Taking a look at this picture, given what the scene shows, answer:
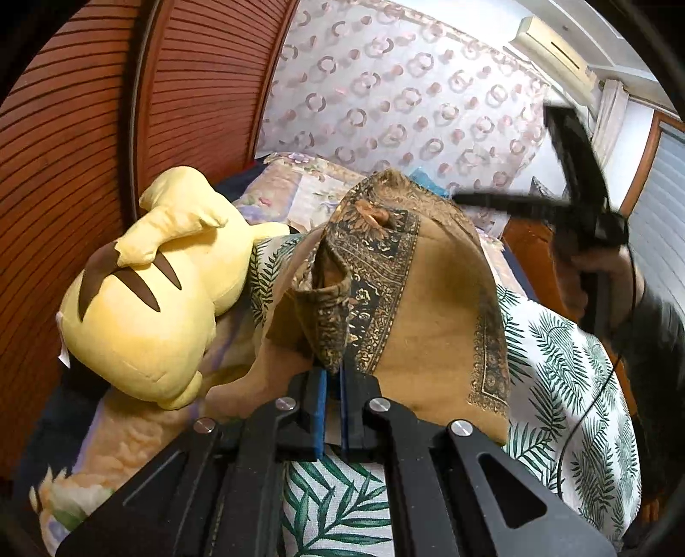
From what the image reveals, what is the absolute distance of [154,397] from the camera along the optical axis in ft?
0.833

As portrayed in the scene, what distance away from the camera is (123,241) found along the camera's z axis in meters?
0.236

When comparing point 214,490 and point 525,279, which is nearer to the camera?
point 214,490

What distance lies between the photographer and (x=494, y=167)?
1.604 meters

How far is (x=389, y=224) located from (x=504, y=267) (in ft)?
3.996

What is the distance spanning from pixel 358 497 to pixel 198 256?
1.140 ft

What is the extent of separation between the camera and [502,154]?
1522mm

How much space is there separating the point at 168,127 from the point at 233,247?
13.49 inches

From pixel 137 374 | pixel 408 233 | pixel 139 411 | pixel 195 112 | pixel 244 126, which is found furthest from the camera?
pixel 244 126

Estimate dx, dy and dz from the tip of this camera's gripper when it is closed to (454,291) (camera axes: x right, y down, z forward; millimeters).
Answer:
(82, -33, 39)

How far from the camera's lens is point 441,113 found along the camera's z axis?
1456 mm

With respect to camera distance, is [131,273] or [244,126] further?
[244,126]

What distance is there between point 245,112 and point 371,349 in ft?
3.174

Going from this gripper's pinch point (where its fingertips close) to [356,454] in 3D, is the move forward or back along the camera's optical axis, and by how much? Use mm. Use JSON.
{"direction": "back", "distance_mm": 64}

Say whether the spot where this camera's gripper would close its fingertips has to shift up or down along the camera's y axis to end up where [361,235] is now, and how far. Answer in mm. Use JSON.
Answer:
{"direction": "up", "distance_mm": 71}

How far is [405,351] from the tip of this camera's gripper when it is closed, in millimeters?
38

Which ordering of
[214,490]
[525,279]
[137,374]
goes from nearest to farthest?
[214,490] < [137,374] < [525,279]

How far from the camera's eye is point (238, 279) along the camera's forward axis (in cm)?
41.1

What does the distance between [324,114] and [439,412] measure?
1.936 metres

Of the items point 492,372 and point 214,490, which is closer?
point 214,490

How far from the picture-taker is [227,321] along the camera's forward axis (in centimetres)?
43.8

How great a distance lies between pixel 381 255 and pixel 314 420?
121 millimetres

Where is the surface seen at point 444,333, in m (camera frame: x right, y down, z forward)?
(0.066, 0.027, 0.149)

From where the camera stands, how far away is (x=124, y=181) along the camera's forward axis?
36.8cm

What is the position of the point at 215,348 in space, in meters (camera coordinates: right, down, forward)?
(-0.195, 0.097, 0.396)

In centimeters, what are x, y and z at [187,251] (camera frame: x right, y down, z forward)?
(-20.6, -5.2, 32.8)

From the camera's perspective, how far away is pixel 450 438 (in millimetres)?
62
